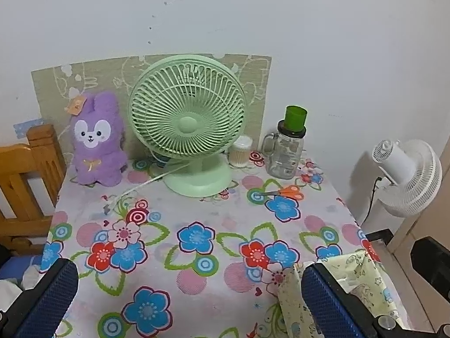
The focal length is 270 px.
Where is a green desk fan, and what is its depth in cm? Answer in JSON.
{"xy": [188, 102], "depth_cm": 43.2}
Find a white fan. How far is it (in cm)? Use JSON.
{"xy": [410, 165], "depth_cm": 67.7}
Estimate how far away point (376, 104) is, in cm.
73.7
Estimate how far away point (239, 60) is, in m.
0.612
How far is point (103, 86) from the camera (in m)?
0.604
